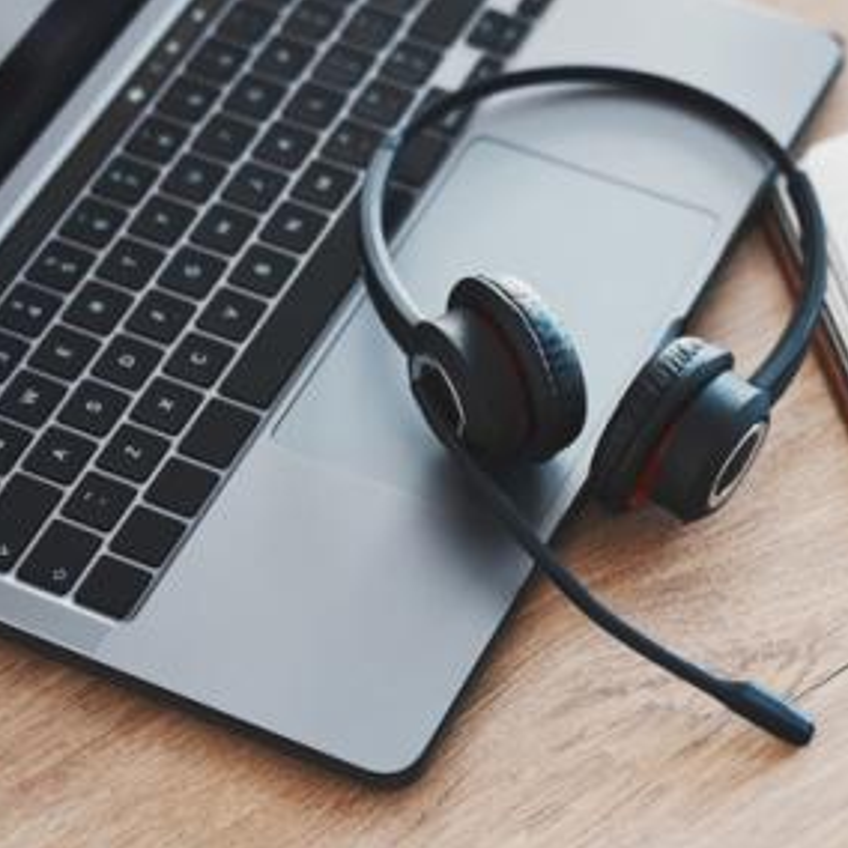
(1) What is the depth value of the keyboard key at column 297, row 318? (Unit: centimetres)
Solution: 80.8 cm
(2) The surface at column 538, row 628 closer than 40 cm to the lens?
Solution: no
(3) Has the black headset at column 538, row 377 got more than 40 cm of space between it and the camera?
Solution: yes
(4) Estimate how far from the lens the surface at column 521, row 213 is. (Unit: centimetres)
Solution: 83.6 cm
(5) How much distance separates the camera from the surface at column 464, row 488? (Unit: centimetres)
Solution: 77.4 cm
(6) Let me know the depth of the surface at column 91, row 377. (Unit: centimetres)
Solution: 79.5 cm
(7) The black headset at column 538, row 377 and the surface at column 538, row 628: distance? (Unit: centimetres)
Solution: 8.5 cm
